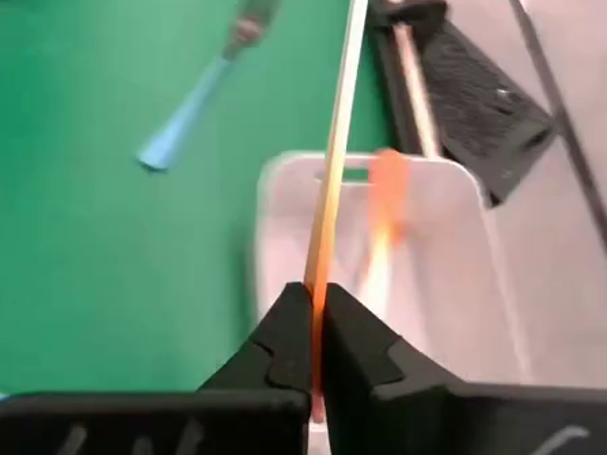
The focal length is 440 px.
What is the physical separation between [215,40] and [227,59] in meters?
0.02

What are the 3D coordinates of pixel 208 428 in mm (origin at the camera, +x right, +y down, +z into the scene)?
(-7, 16, 34)

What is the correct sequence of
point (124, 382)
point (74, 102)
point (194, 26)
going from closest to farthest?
1. point (124, 382)
2. point (74, 102)
3. point (194, 26)

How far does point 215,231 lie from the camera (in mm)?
318

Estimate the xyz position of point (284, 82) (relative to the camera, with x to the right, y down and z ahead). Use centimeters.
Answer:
(-1.8, -12.7, 38.4)

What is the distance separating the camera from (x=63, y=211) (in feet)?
0.94

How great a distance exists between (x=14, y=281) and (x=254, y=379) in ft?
0.88

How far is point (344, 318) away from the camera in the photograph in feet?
0.28

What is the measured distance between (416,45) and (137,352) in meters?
0.37

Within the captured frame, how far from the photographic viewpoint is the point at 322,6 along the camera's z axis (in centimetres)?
43.2

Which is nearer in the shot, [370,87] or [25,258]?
[25,258]

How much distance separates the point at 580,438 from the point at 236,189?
1.018 ft

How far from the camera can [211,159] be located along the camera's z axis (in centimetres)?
33.6

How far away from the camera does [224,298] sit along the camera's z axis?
30.3 cm

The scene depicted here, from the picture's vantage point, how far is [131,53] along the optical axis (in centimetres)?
34.5

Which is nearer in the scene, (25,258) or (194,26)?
(25,258)

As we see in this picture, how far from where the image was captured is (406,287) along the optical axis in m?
0.35
